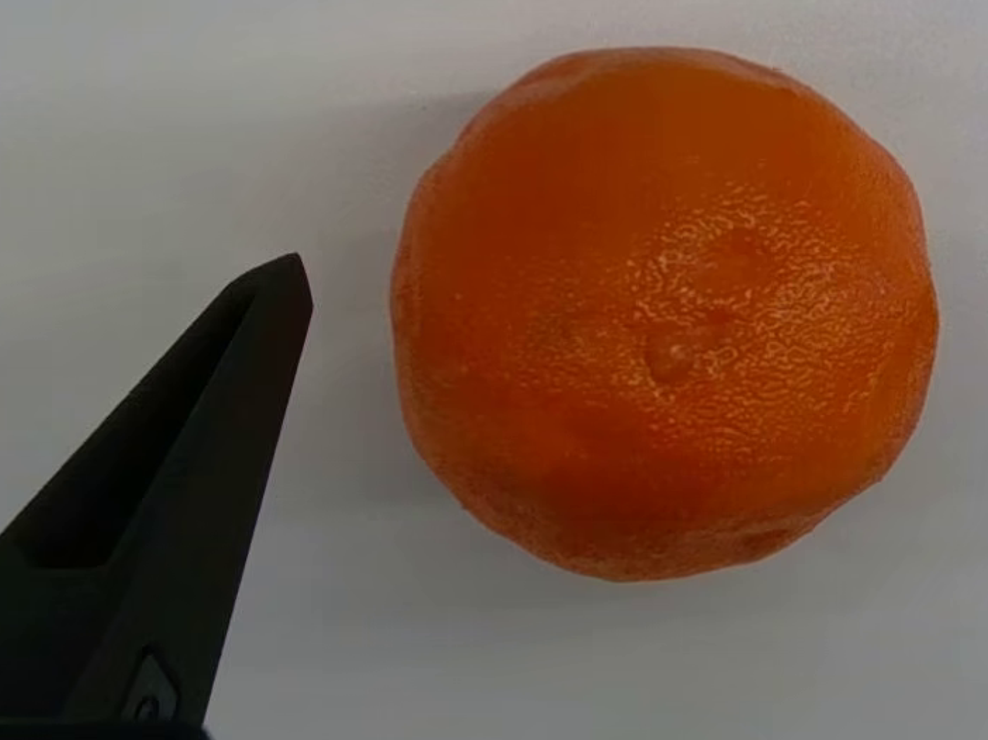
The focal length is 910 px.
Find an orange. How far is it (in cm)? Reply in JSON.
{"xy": [665, 297], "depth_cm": 9.5}
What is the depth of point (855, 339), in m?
0.100
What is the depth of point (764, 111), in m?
0.099
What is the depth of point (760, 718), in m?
0.189
